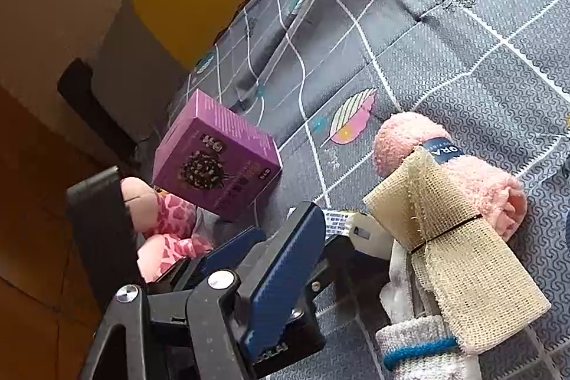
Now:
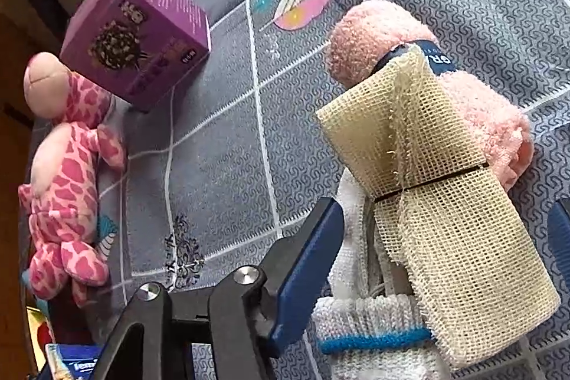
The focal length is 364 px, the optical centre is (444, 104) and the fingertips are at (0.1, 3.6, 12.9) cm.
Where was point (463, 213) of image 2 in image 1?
[465, 250]
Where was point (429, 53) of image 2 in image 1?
[440, 146]
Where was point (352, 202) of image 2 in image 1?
[399, 258]
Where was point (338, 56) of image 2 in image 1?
[380, 160]
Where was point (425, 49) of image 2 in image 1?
[437, 144]
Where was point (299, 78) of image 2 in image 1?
[357, 180]
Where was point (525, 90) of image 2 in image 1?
[519, 158]
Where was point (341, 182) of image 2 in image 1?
[393, 249]
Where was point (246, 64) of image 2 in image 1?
[314, 175]
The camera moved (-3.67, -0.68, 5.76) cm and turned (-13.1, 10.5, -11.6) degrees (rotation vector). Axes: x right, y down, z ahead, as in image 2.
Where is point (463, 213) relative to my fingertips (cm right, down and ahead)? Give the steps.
In image 1: (465, 250)
Lens distortion: small
Corrected for the turn = (465, 250) rotated by (13.1, -10.5, 11.6) degrees = (379, 156)
Disparity in x = 379 − 463 = -84 px
Pixels from centre = 379 − 444 = -65 px
Depth = (focal length × move right − pixels from centre × move ahead) / disparity = (364 × (-3.67) − (-65) × 5.76) / (-84) = (-1335.88 − (-374.4)) / (-84) = -961.48 / (-84) = 11.4 cm
Right of the camera ≈ 0.6 cm
Down from the camera ≈ 3.6 cm
From the fingertips = (right, down, depth) − fingertips = (0.6, 3.6, 11.4) − (0.1, 3.6, 12.9) = (0.5, 0.0, -1.5) cm
If I closed now, would that point be between the fingertips? yes
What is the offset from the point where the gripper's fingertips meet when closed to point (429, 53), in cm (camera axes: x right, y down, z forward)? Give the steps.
In image 1: (440, 146)
Lens distortion: small
Corrected for the turn = (440, 146) rotated by (13.1, -10.5, 11.6) degrees = (372, 54)
Disparity in x = 372 − 429 = -57 px
Pixels from centre = 372 − 444 = -72 px
Depth = (focal length × move right − pixels from centre × move ahead) / disparity = (364 × (-3.67) − (-72) × 5.76) / (-57) = (-1335.88 − (-414.72)) / (-57) = -921.16 / (-57) = 16.2 cm
Right of the camera = (x − centre x) × depth / focal length = (429 − 444) × 16.2 / 364 = -0.7 cm
Down from the camera = (y − centre y) × depth / focal length = (53 − 104) × 16.2 / 364 = -2.3 cm
From the fingertips = (right, down, depth) − fingertips = (-0.7, -2.3, 16.2) − (0.1, 3.6, 12.9) = (-0.8, -5.9, 3.3) cm
If I closed now, would that point be between the fingertips? no
